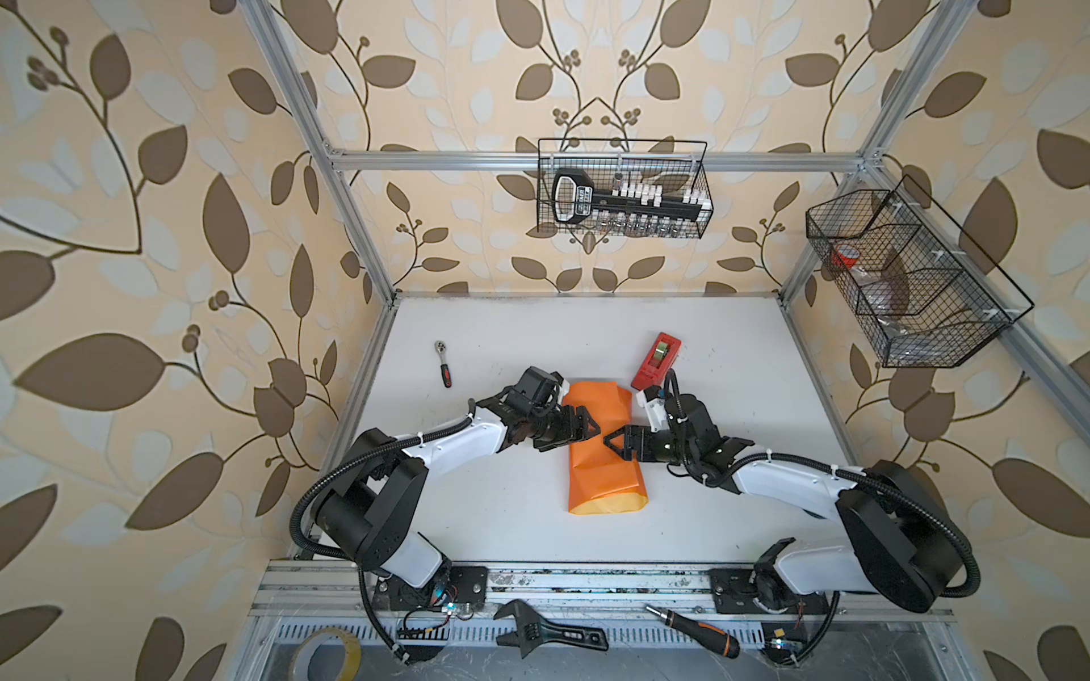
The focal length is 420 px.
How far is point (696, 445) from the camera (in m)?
0.69
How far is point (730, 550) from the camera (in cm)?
80.1
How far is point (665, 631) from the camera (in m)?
0.72
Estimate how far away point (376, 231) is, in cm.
109.7
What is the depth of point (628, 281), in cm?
122.7
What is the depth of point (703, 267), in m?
1.19
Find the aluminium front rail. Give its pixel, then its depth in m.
(539, 601), 0.743 m
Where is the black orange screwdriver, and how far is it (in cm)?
(711, 637), 69.0 cm
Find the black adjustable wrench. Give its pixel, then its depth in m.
(531, 630), 0.708 m
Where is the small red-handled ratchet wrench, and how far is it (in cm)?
(440, 346), 109.7 cm
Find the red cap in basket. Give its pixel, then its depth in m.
(846, 258), 0.819 m
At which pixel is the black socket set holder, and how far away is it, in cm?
(575, 200), 85.7 cm
